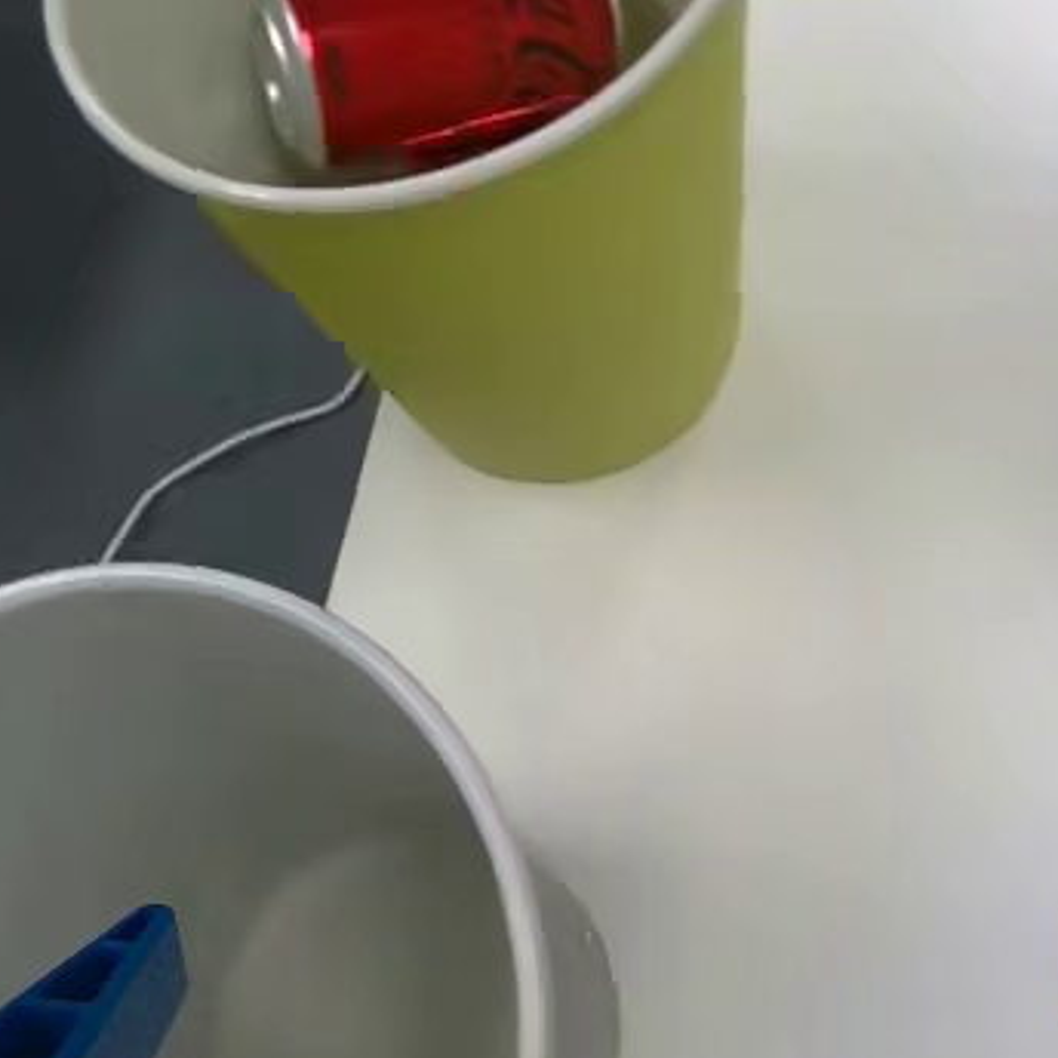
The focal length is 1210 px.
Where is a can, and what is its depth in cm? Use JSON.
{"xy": [432, 56], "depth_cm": 40.9}
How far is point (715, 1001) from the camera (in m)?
0.439
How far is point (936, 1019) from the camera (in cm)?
42.4
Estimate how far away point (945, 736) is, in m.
0.458
